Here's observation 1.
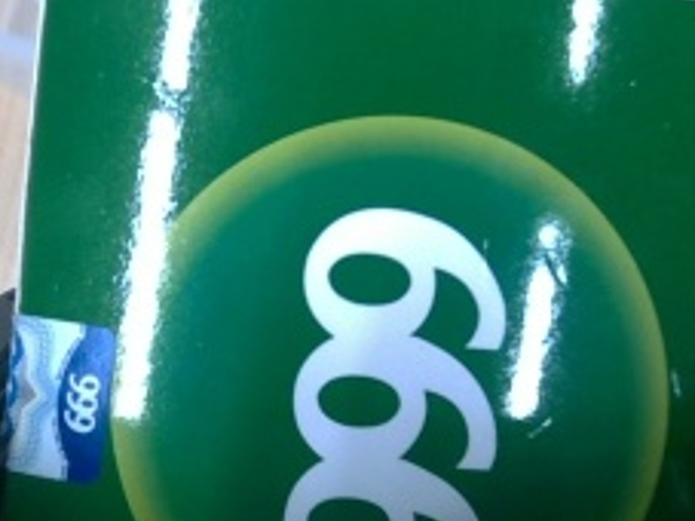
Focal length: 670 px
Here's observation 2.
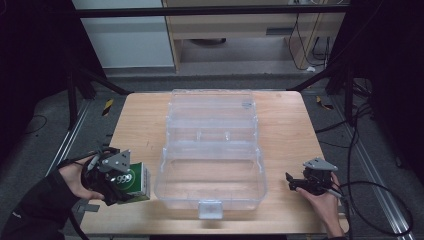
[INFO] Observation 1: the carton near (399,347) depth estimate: 0.07 metres.
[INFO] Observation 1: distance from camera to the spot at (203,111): 0.07 metres.
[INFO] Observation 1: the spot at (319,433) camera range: 0.07 metres.
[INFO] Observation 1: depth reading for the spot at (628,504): 0.07 metres.
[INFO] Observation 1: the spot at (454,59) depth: 0.07 metres.
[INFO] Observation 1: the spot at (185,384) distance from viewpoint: 0.07 metres.
